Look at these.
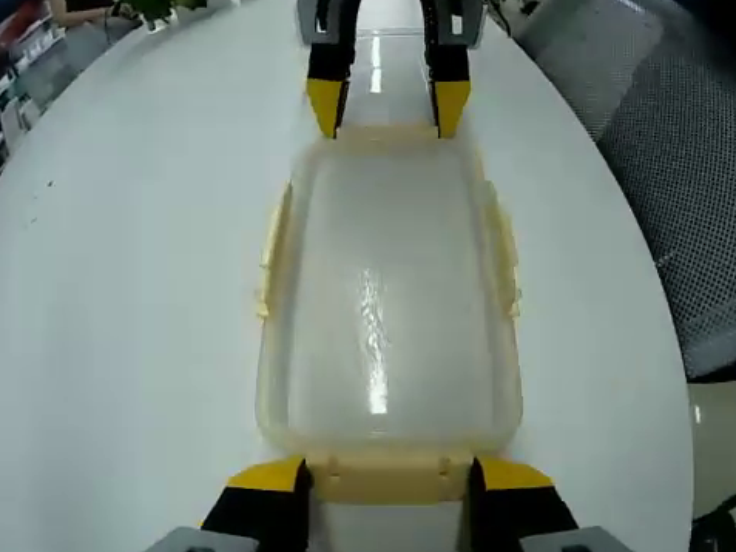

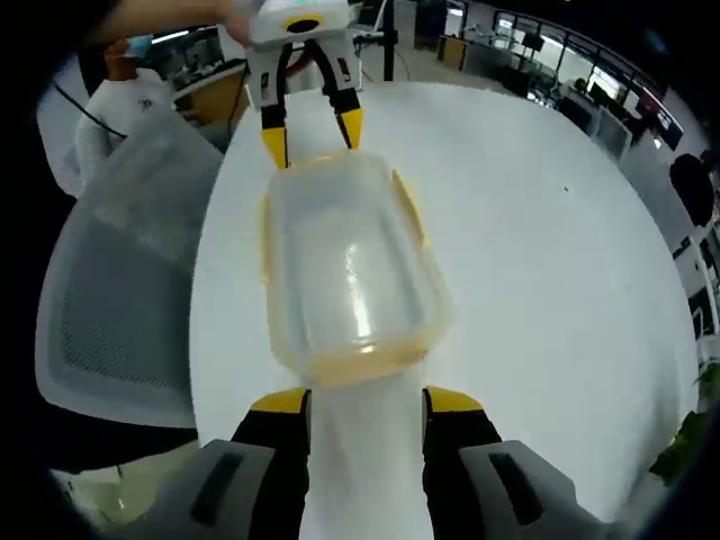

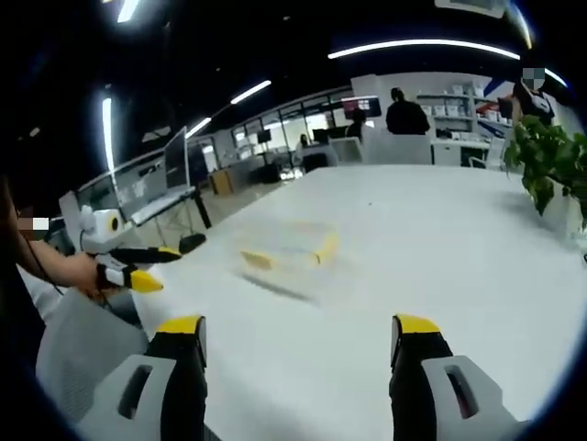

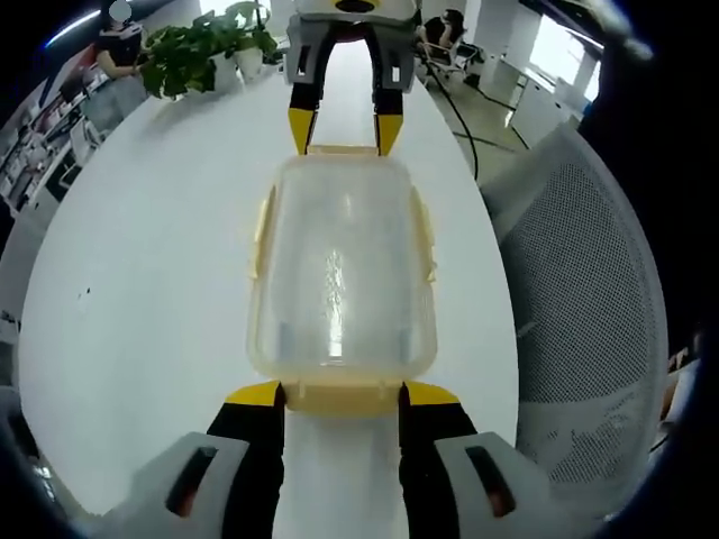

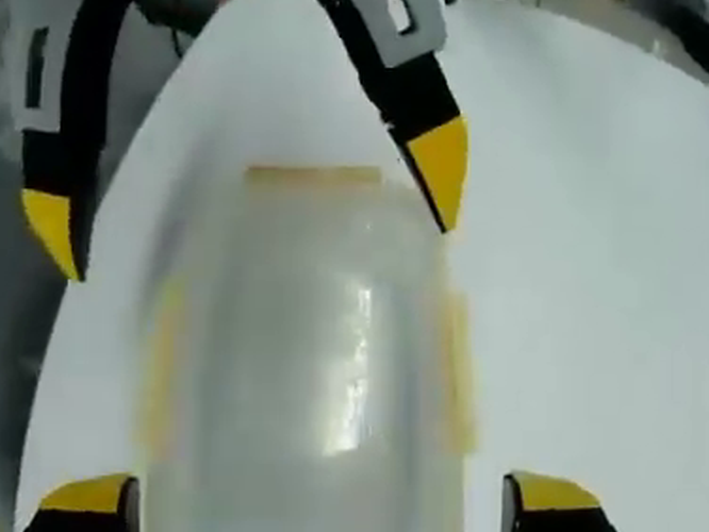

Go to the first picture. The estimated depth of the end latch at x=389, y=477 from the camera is 10.7 cm.
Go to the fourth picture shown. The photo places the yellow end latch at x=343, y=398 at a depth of 11.0 cm.
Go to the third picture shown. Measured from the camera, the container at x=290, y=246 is 41.9 cm away.
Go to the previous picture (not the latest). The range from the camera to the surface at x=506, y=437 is 15.9 cm.
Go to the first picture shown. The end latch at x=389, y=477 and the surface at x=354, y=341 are 6.0 cm apart.
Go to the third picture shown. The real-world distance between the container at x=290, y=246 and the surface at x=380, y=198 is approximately 32.7 cm.
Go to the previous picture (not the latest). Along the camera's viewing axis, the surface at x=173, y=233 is 24.1 cm out.
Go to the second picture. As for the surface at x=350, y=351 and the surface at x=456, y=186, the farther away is the surface at x=456, y=186.
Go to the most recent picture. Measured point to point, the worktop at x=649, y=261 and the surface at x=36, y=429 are 45.1 cm apart.
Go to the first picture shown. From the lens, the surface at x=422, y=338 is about 14.1 cm away.
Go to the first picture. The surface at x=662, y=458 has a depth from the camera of 9.6 cm.
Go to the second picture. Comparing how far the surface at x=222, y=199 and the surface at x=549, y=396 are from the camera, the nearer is the surface at x=549, y=396.
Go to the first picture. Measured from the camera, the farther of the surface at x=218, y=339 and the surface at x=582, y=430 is the surface at x=218, y=339.
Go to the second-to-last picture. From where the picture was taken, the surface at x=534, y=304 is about 22.5 cm away.
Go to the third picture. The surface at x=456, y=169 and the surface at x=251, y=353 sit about 106.8 cm from each other.
